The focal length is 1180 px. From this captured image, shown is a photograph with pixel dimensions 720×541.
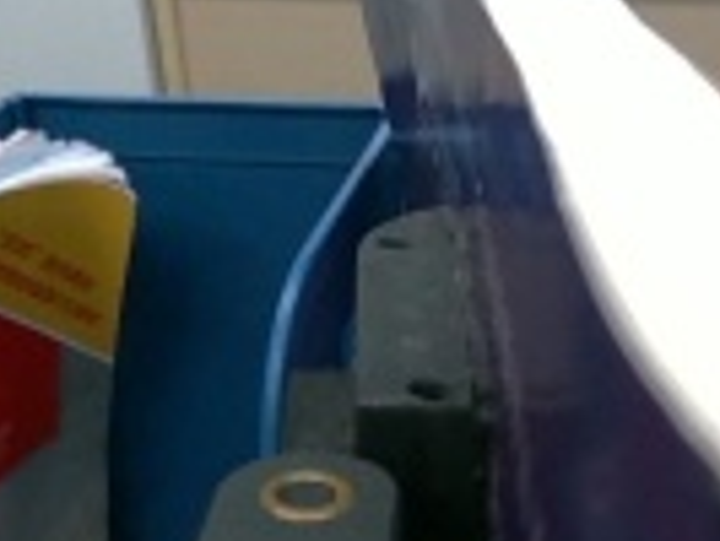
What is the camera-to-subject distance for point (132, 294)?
25.8 centimetres

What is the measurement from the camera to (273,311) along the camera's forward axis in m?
0.25

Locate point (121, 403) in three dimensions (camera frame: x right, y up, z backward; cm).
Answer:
(-5.3, -3.0, -26.9)

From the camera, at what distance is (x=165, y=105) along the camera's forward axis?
0.24 meters

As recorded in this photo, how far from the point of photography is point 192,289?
0.26m

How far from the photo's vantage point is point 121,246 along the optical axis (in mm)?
218

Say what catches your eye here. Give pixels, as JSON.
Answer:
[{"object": "book", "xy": [668, 370]}]

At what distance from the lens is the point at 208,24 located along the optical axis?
1.46m

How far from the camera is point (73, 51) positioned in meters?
1.49

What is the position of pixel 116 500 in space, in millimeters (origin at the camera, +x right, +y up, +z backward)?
(-57, -54, -282)

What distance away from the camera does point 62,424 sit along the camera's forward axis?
0.793 feet
